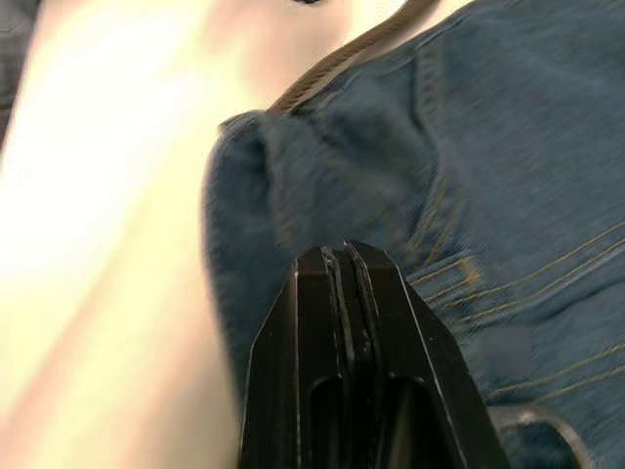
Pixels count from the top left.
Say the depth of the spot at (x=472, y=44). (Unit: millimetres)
204 millimetres.
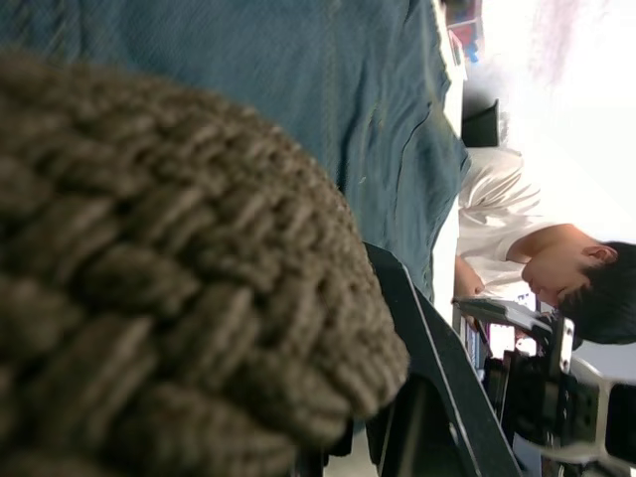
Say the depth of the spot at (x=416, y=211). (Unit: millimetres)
358 millimetres.
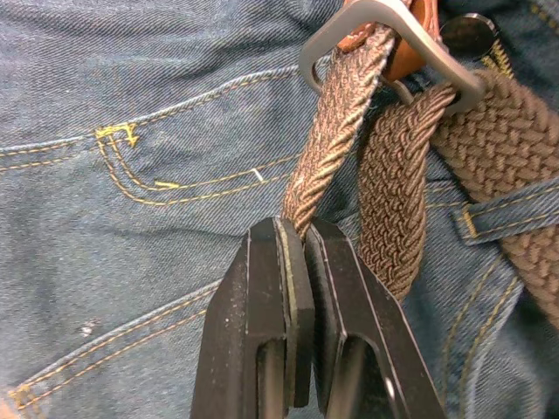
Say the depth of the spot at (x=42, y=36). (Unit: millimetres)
145 millimetres.
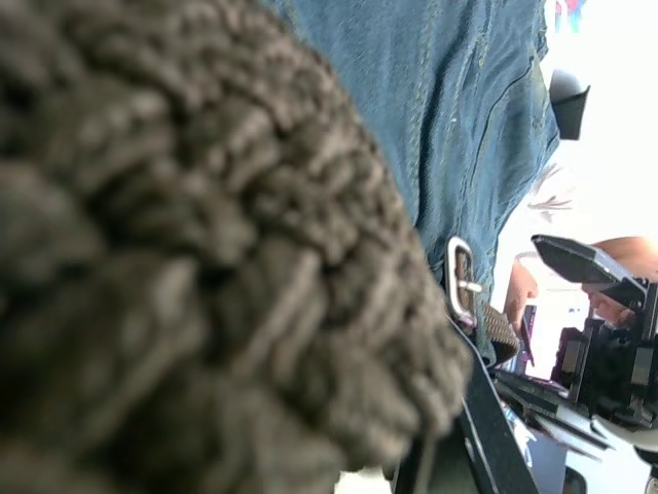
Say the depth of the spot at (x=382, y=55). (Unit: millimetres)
146 millimetres.
